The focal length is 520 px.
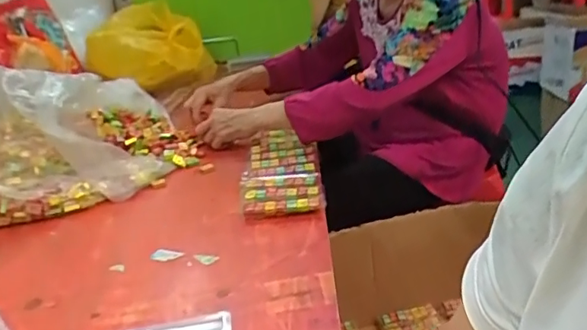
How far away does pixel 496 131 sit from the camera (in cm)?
122.2

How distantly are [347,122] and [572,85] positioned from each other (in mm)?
1540

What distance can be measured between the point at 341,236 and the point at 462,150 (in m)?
0.386

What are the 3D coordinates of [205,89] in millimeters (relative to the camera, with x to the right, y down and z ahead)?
(-193, -166, 1148)

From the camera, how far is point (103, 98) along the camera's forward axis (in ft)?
4.203

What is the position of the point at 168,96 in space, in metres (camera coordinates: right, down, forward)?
(-0.313, -0.172, 1.307)

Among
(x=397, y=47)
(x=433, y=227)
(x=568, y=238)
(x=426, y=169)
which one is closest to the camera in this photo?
(x=568, y=238)

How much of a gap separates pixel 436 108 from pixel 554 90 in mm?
1253

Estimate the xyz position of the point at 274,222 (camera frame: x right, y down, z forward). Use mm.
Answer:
(-29, 87, 791)

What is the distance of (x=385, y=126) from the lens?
1098 mm

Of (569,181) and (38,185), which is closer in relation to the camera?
(569,181)

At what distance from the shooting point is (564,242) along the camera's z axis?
0.248 metres

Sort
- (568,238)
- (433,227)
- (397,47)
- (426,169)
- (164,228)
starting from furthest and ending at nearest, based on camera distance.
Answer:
(426,169)
(433,227)
(397,47)
(164,228)
(568,238)

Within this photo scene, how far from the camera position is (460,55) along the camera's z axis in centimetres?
105.3

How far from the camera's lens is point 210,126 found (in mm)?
1036

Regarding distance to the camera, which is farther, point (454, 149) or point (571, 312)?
point (454, 149)

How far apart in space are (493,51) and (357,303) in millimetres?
606

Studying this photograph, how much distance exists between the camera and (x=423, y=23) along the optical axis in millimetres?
1003

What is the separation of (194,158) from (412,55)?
1.497ft

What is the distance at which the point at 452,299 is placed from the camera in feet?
3.824

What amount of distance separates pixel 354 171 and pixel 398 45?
12.63 inches

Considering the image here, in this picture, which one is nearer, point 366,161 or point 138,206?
point 138,206

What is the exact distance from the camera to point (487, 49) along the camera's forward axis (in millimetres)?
1092
